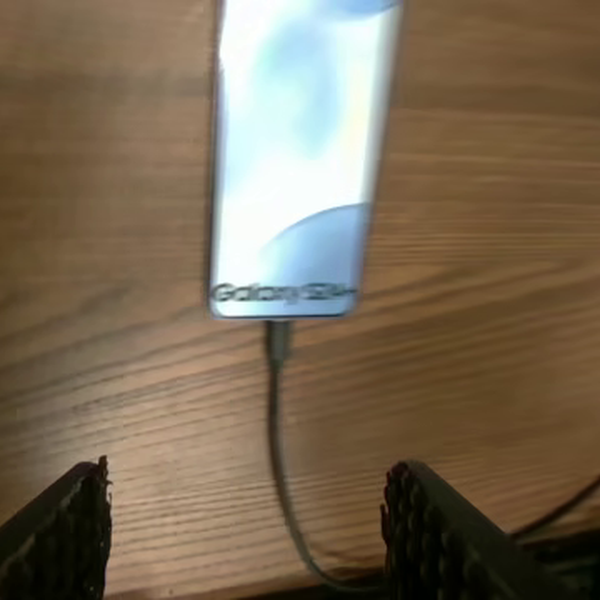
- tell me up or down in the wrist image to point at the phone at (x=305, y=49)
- Up.
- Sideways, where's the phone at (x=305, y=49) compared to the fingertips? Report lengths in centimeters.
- 3.2 cm right.
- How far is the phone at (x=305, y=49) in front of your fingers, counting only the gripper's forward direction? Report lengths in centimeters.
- Approximately 17.9 cm.
